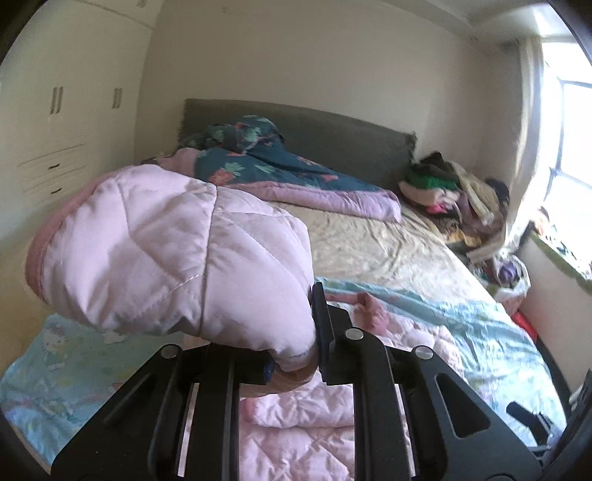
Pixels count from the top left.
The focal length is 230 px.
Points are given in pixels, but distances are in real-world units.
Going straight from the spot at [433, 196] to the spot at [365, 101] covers 1.13 metres.
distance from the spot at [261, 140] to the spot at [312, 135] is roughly 0.62 metres
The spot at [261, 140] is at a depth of 1.35 metres.
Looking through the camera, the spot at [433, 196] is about 1.45 metres away.
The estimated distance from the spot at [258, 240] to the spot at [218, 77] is 2.37 metres.
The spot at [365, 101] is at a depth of 1.84 metres.
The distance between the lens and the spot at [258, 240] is 0.09 metres.
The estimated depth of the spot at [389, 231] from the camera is 1.10 metres.
